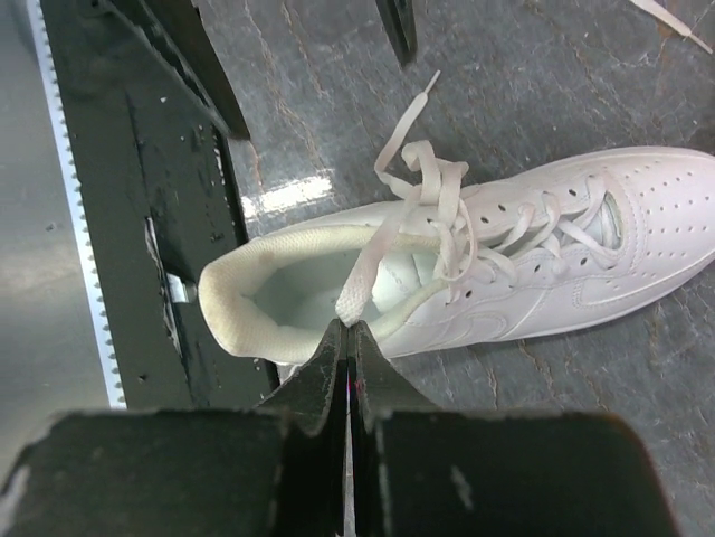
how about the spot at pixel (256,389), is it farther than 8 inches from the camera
Yes.
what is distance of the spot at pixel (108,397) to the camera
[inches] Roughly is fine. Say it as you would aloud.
Thirteen inches.
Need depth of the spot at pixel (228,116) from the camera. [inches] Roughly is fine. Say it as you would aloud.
Five inches.
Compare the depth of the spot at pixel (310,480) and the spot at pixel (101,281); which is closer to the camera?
The spot at pixel (310,480).
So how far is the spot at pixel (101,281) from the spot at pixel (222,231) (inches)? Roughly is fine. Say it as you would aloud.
Four inches.
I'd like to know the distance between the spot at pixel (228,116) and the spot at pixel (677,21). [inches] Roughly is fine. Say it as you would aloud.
Twelve inches.
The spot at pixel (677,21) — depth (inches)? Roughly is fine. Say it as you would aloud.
Eleven inches.
